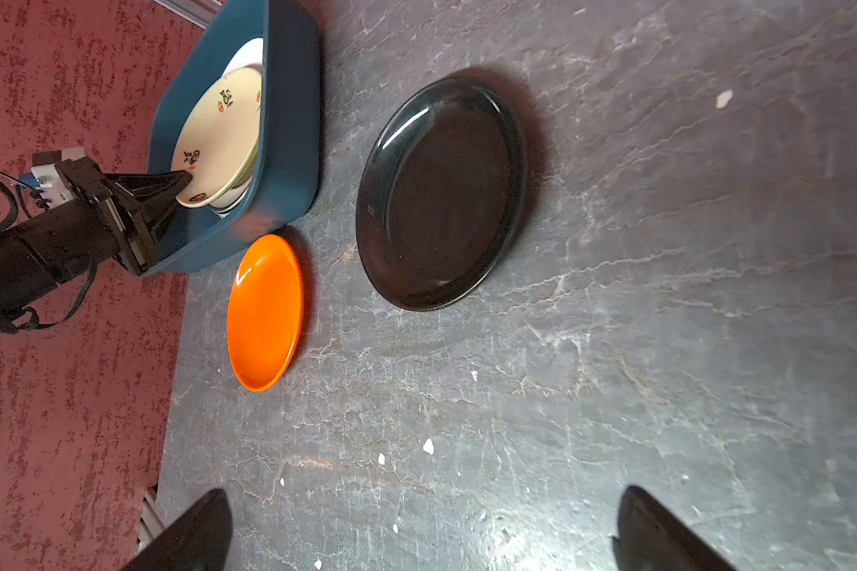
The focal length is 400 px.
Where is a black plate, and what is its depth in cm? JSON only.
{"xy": [446, 169], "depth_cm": 28.6}
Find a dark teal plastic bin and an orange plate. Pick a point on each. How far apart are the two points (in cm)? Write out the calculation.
Dark teal plastic bin: pixel (203, 239), depth ≈ 39.5 cm
Orange plate: pixel (266, 298), depth ≈ 42.9 cm
Offset in the image plane ≈ 7.5 cm
Depth offset = 42.9 − 39.5 = 3.4 cm
Distance = √(offset in the image plane² + depth offset²) = √(7.5² + 3.4²) = 8.2 cm
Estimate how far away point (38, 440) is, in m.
0.541
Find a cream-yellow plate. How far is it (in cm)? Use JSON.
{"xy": [218, 136], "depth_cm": 44.9}
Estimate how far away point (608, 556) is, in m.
0.192
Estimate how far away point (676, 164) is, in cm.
19.3
